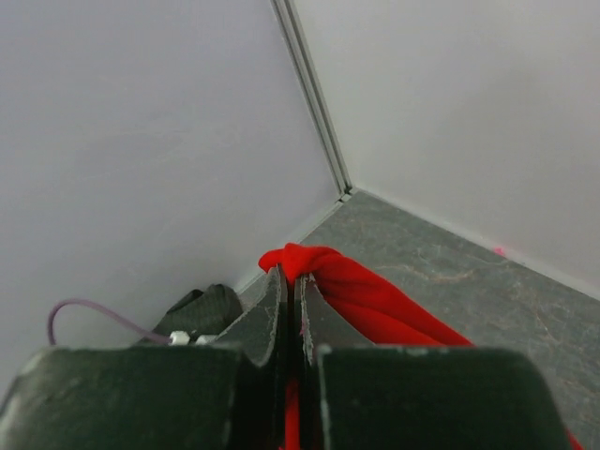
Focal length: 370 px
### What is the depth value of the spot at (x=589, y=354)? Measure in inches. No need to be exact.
20

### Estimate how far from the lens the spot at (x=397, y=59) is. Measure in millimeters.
570

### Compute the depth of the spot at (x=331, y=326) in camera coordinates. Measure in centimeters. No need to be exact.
9

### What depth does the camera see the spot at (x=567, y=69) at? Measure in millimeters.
397

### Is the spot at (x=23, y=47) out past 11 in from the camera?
yes

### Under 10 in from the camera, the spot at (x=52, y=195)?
no

